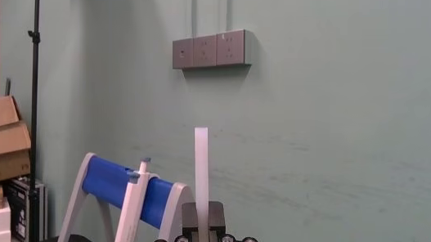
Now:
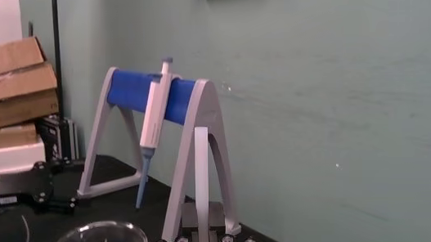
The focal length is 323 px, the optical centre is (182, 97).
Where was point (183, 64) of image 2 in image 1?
[162, 139]
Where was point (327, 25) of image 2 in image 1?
[299, 116]
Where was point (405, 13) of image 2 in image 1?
[368, 113]
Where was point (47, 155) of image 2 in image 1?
[12, 222]
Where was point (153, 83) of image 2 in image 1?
[130, 184]
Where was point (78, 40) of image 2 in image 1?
[56, 102]
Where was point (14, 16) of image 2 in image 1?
out of view
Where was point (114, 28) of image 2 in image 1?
[93, 95]
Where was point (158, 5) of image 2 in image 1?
[138, 78]
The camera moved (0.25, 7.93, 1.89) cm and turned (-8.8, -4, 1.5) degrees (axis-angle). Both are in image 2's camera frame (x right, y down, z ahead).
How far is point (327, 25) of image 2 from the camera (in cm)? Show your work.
Match in image 1: (299, 116)
Lens distortion: small
Corrected for the turn = (299, 116) rotated by (8.8, 4, -1.5) degrees = (326, 63)
Parallax in y = 63 - 25 = 38 px
Pixels from centre = 63 - 97 = -34 px
Depth = (focal length * move down - pixels from centre * move ahead) / parallax = (323 * 7.93 - (-34) * 1.89) / 38 = (2561.39 - (-64.26)) / 38 = 2625.65 / 38 = 69.1 cm
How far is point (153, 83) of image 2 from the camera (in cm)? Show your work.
Match in image 1: (130, 184)
Lens distortion: small
Corrected for the turn = (130, 184) rotated by (8.8, 4, -1.5) degrees = (156, 133)
Parallax in y = 133 - 83 = 50 px
Pixels from centre = 133 - 97 = 36 px
Depth = (focal length * move down - pixels from centre * move ahead) / parallax = (323 * 7.93 - 36 * 1.89) / 50 = (2561.39 - 68.04) / 50 = 2493.35 / 50 = 49.9 cm
